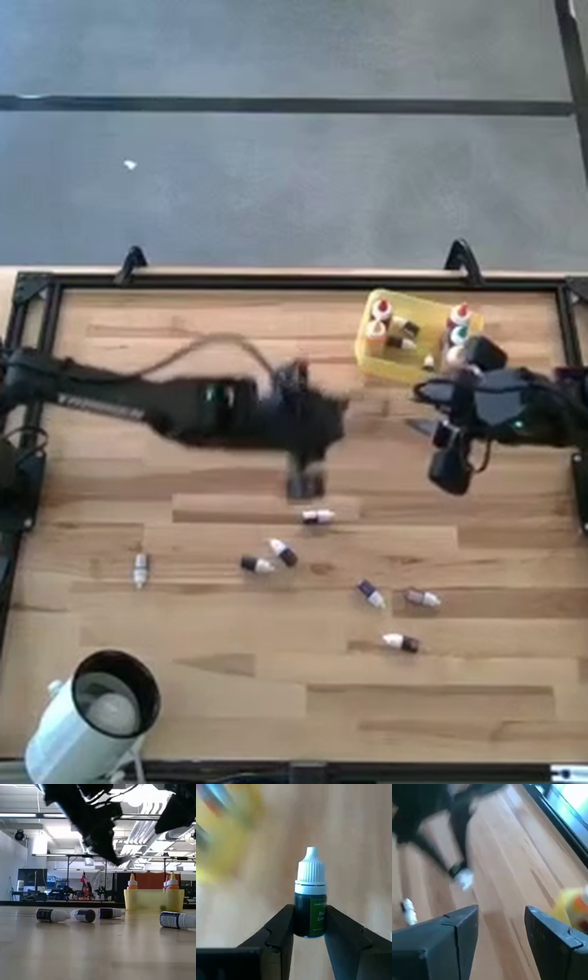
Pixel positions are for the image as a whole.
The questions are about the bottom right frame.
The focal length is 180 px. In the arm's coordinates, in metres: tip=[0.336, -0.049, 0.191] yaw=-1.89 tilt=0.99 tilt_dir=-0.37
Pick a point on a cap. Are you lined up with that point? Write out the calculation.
Cap: at (465, 880)
Spot straight below the gripper: (485, 971)
Offset right in the image ≈ -0.034 m
Offset up in the image ≈ 0.088 m
Image right, in the arm's axes = (cos(yaw), sin(yaw)) = (cos(-1.89), sin(-1.89)) = (-0.314, -0.949)
Image up, in the arm's axes = (-sin(yaw), cos(yaw)) = (0.949, -0.314)
Move = offset right * image right + offset up * image up = -0.034 * (-0.314, -0.949) + 0.088 * (0.949, -0.314) = (0.094, 0.005) m
New position = tip + move = (0.336, -0.049) + (0.094, 0.005) = (0.430, -0.044) m
Length of the move = sqrt(0.094^2 + 0.005^2) = 0.094 m
Lined up (within 0.02 m)? 0.094 >= 0.02, so no
